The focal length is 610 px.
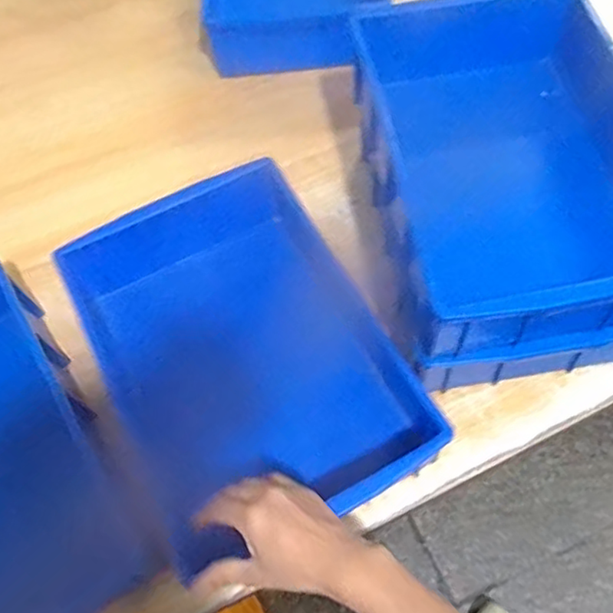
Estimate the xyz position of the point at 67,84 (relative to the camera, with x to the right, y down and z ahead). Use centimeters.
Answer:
(-36.4, -33.9, 96.4)

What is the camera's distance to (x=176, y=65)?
97.1cm

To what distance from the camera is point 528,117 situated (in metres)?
0.701

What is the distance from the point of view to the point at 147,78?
0.959 meters

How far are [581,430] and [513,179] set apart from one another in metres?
0.883

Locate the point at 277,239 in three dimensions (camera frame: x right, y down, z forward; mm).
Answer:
(-34, -80, 733)

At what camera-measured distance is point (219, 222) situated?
28.74 inches

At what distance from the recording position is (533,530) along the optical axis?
50.42 inches

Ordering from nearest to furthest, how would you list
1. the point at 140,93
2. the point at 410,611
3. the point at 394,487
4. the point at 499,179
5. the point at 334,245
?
1. the point at 410,611
2. the point at 394,487
3. the point at 499,179
4. the point at 334,245
5. the point at 140,93

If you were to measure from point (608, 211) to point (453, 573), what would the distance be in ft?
3.029

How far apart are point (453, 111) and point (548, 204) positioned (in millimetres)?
172

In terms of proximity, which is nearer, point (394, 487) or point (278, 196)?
point (394, 487)

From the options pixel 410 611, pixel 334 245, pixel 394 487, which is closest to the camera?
pixel 410 611

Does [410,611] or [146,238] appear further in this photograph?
[146,238]

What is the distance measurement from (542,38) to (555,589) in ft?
3.534

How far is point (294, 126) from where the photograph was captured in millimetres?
887

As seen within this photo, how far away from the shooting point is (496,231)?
0.691 metres

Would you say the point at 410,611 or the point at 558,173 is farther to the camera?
the point at 558,173

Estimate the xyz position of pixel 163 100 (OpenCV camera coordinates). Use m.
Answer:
(-0.212, -0.306, 0.926)

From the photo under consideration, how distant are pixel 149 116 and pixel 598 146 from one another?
61.2 cm

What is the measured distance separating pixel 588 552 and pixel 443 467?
2.747 feet

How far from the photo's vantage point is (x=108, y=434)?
690 millimetres

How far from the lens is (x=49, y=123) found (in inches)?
36.55
